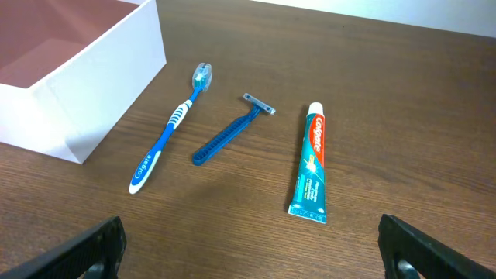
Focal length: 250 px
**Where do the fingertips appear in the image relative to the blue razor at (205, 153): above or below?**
In the image, the fingertips are below the blue razor at (205, 153).

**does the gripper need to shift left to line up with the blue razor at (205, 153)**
Yes.

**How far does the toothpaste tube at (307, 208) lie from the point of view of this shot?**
23 centimetres.

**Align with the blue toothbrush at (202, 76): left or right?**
Left.

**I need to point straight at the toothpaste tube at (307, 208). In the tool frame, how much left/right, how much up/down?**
It's 6 centimetres right and 8 centimetres down in the gripper's frame.

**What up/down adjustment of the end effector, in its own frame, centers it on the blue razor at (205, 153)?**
The gripper's vertical error to the blue razor at (205, 153), expressed in its own frame, is 5 centimetres down.

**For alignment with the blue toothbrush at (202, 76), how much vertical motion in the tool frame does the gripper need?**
Up 1 centimetre.

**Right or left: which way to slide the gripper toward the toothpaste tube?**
Right.

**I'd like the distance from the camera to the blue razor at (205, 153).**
27 centimetres.

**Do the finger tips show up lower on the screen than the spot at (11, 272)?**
No.

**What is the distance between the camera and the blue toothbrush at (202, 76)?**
33 centimetres.

